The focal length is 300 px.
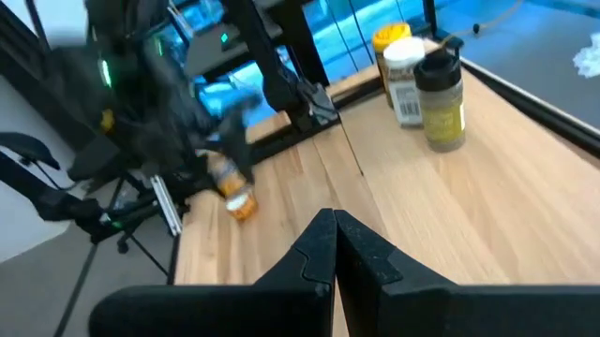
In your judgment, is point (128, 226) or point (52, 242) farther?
point (52, 242)

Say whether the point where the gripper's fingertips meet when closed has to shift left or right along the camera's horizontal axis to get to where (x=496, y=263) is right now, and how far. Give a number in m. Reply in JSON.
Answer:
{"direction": "right", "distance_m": 0.149}

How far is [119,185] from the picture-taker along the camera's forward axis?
2467 mm

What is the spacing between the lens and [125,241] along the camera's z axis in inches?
78.63

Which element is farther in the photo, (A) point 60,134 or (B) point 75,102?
(A) point 60,134

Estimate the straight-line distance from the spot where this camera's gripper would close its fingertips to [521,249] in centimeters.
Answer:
22.7

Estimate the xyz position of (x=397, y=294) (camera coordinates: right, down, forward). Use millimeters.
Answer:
(16, 22, 52)

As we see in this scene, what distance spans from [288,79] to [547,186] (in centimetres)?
50.6

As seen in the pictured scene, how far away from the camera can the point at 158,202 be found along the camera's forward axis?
2.563ft

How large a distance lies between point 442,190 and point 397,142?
0.333 feet

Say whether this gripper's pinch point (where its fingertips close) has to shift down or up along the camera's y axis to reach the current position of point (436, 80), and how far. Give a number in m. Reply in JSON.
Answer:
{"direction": "up", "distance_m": 0.108}

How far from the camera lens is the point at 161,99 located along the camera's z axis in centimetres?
34.6

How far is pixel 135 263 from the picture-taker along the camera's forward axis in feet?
5.990

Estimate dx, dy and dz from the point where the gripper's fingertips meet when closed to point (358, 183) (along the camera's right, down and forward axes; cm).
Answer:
(9.1, 0.7, 47.1)

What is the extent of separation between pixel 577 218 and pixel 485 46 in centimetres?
222.6

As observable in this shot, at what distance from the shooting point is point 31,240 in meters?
2.474

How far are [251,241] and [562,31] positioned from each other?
2.309 m

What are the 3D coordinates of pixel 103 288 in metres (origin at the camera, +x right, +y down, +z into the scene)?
(-1.196, 0.705, 1.778)

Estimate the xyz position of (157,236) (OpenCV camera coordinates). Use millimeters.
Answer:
(-938, 423, 1920)

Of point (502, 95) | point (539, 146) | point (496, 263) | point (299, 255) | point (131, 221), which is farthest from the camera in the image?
point (131, 221)

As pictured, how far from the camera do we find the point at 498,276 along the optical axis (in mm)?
245

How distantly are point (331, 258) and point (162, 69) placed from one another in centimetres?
35.1

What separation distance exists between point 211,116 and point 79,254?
2427 mm

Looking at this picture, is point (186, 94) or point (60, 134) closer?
point (186, 94)

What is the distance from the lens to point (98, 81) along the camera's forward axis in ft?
0.964

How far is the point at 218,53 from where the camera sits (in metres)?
1.009

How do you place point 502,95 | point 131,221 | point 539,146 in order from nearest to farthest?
1. point 539,146
2. point 502,95
3. point 131,221
